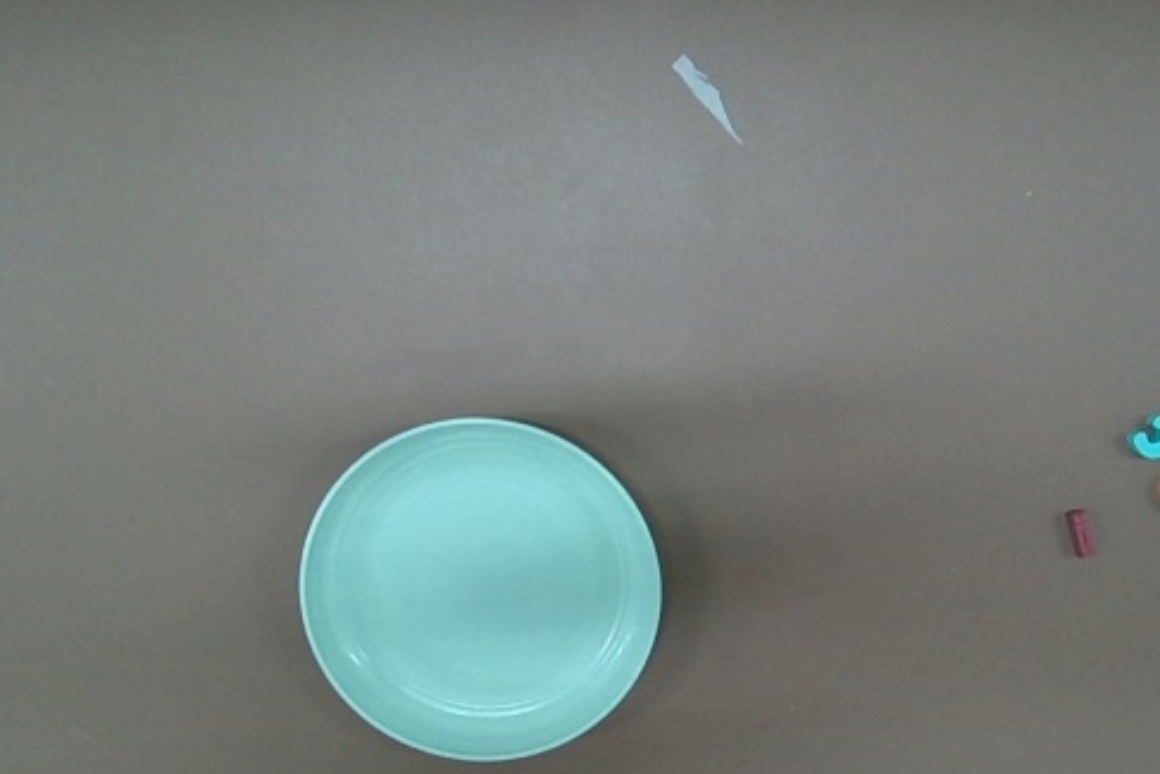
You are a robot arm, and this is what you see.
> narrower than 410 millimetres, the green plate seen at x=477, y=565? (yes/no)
yes
